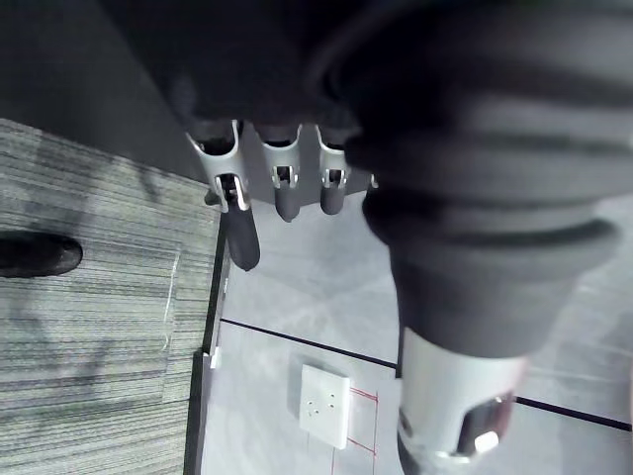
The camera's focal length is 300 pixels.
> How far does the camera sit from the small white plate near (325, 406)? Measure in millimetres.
413mm
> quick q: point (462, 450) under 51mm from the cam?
Nope
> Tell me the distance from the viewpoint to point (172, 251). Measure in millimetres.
609mm
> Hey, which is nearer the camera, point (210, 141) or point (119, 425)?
Point (210, 141)
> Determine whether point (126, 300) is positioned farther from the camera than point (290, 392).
Yep
